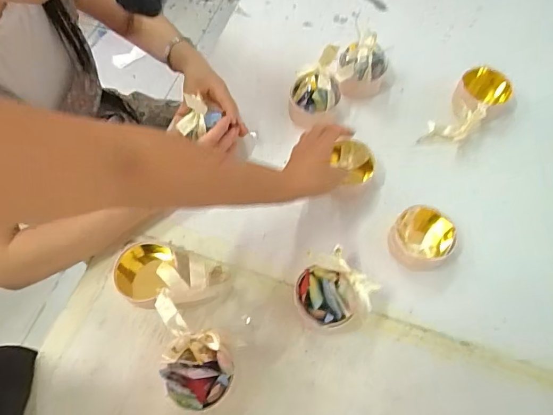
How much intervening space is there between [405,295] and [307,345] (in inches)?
6.00

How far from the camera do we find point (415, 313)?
57.1 cm

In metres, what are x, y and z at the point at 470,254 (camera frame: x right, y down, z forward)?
(0.284, 0.069, 0.621)

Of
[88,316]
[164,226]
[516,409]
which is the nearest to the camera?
[516,409]

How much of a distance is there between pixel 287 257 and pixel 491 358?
0.970 ft

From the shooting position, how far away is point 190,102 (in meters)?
0.61

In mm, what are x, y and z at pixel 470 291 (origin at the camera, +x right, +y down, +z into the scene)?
(273, 117, 594)

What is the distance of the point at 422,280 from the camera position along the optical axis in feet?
1.96

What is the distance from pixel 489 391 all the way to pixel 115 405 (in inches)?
18.31

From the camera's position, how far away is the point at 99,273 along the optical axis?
587mm

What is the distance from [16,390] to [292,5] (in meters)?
0.78

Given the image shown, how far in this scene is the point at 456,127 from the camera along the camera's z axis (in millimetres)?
689

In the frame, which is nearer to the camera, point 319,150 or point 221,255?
point 319,150

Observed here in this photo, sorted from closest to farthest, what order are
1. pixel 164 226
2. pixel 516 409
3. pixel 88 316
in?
pixel 516 409 → pixel 88 316 → pixel 164 226

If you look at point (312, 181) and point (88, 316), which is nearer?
point (312, 181)

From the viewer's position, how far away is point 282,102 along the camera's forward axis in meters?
0.81

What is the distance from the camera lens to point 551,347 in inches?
21.83

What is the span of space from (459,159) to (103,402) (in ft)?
2.03

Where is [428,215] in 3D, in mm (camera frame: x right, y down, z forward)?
(216, 12, 602)

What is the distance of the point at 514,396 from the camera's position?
0.52 meters

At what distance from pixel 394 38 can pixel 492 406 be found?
62.2cm

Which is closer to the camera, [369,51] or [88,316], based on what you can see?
[88,316]

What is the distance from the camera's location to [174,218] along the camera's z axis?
0.64m
